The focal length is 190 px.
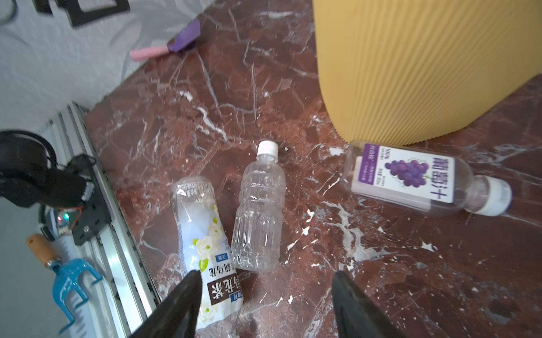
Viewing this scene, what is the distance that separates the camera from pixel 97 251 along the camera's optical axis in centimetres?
34.0

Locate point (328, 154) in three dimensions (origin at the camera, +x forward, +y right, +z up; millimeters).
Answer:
(299, 100, 23)

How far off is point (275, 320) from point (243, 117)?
306 mm

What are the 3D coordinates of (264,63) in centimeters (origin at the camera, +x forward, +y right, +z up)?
(40.7, 0.1, 21.4)

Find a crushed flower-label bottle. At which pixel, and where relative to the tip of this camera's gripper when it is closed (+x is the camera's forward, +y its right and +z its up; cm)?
(202,240), offset (14.0, -7.5, -3.0)

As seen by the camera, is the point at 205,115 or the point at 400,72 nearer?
the point at 400,72

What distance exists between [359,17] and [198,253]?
262 mm

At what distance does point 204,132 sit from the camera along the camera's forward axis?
38.0 cm

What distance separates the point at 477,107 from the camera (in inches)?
8.63

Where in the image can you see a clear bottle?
(259, 210)

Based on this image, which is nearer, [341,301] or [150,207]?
[341,301]

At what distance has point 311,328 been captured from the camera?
0.226m

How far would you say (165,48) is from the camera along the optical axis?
19.57 inches

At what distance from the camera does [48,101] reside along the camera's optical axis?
51.7cm

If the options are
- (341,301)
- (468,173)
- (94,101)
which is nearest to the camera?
(341,301)

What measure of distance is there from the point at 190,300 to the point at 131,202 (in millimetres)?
358

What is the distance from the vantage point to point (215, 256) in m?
0.231

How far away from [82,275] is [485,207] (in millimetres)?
568

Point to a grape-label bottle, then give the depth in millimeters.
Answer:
(410, 178), 221 millimeters

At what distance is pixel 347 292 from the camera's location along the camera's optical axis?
0.075 metres
